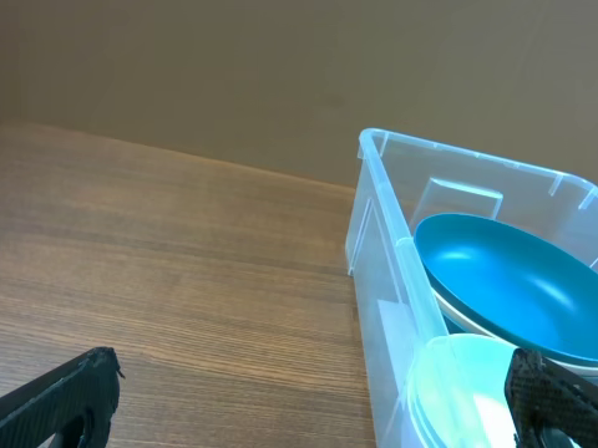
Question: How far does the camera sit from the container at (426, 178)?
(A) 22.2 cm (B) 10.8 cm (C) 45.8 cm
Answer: C

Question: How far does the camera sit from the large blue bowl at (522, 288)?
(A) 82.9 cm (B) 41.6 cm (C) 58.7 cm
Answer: B

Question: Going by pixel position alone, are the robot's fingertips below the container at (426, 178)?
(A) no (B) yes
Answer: B

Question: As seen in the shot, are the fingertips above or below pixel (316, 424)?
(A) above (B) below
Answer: A

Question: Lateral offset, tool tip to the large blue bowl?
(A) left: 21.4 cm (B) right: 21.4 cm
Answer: B

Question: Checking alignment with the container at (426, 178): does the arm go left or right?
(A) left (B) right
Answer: B

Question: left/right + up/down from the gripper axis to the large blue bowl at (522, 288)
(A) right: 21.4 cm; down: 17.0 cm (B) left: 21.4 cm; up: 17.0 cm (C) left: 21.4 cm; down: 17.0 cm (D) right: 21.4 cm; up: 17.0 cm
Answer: A

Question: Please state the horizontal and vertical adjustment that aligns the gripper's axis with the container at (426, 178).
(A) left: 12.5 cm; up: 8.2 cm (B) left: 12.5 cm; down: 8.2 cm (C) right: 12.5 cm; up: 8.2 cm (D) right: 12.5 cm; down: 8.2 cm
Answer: D

